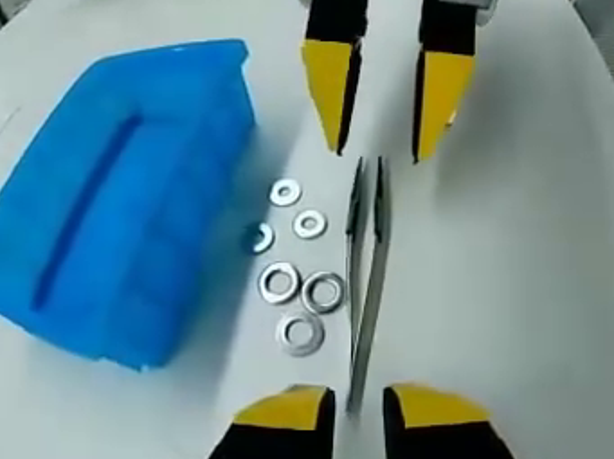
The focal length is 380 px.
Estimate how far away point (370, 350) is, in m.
0.143
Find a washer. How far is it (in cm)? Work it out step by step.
Pixel: (296, 348)
Endpoints: (276, 333), (323, 333)
Apparent size = 323 − 276 = 47 px
Physical size ≈ 1.9 cm
Depth = focal length × physical size / apparent size = 380 × 1.9 / 47 = 15.4 cm
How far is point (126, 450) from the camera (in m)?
0.118
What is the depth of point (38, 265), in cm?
16.1
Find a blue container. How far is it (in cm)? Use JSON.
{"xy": [87, 249], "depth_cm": 17.3}
